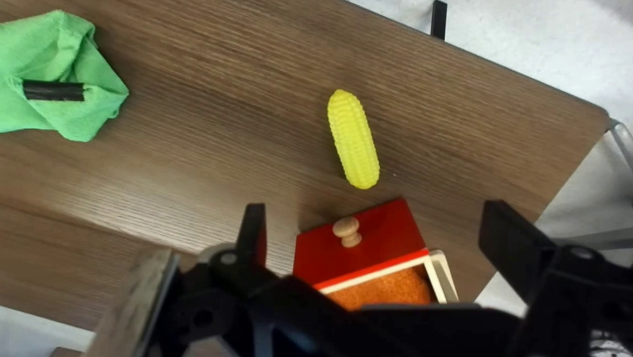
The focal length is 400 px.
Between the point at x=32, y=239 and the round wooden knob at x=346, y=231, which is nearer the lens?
The round wooden knob at x=346, y=231
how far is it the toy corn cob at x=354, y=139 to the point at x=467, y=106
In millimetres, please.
106 mm
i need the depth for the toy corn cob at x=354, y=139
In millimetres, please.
328 mm
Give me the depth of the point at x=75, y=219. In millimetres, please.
408 mm
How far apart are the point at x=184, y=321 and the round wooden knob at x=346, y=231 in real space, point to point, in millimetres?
259 mm
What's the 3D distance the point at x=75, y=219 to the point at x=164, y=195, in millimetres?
102 mm
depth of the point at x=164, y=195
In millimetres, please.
393 mm
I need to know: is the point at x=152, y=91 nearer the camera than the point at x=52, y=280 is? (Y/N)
Y
